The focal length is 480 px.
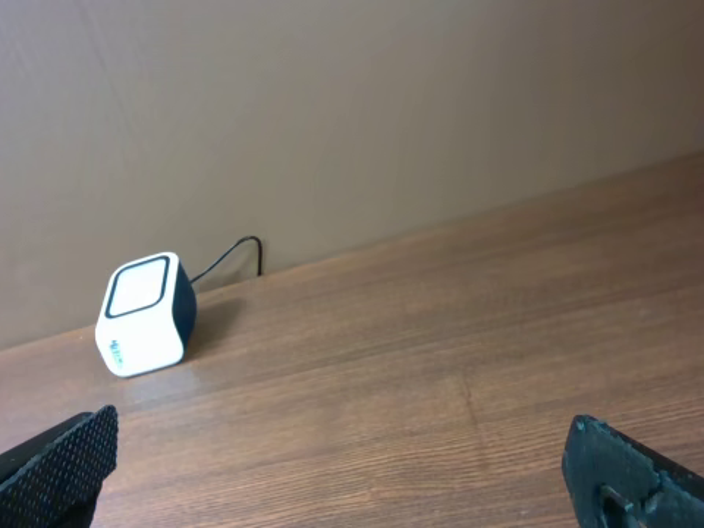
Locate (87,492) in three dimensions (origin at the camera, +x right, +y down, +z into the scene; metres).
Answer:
(-0.049, 0.042, 0.086)

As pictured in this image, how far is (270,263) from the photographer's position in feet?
2.14

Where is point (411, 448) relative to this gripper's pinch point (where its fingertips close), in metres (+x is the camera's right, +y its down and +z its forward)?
(0.044, 0.091, 0.230)

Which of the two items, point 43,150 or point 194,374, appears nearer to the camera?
point 194,374

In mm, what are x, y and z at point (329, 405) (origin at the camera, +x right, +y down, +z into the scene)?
(-19, 115, 386)

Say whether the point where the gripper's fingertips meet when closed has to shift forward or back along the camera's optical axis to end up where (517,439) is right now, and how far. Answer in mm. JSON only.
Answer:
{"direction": "forward", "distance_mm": 213}

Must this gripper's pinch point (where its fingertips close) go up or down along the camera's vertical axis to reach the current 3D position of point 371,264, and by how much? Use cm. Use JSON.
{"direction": "up", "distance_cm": 3.4}

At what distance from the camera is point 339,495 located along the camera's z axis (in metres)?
0.31

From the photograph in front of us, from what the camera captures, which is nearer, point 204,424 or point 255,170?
point 204,424

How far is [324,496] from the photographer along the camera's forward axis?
31.1 cm

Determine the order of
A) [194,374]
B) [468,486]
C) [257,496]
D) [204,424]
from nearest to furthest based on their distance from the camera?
[468,486] < [257,496] < [204,424] < [194,374]

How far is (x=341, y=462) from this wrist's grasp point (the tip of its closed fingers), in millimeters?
258

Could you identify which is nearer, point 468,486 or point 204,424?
point 468,486

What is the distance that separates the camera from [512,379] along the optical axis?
0.36 meters

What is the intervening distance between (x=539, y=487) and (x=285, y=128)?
1.507ft

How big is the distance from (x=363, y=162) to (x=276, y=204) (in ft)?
0.41

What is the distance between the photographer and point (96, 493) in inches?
3.55

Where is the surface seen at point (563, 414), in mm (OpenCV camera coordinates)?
(139, 98, 315)

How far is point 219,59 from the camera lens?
537 millimetres

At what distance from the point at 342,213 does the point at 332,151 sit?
82mm

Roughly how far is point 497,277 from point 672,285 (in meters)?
0.14

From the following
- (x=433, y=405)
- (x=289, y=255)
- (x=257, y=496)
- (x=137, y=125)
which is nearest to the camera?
(x=257, y=496)

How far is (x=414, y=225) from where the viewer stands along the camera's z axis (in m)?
0.64

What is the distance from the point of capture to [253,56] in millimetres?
537

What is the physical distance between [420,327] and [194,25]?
0.41 metres

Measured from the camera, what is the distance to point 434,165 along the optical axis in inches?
23.70

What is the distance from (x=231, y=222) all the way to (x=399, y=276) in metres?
0.24
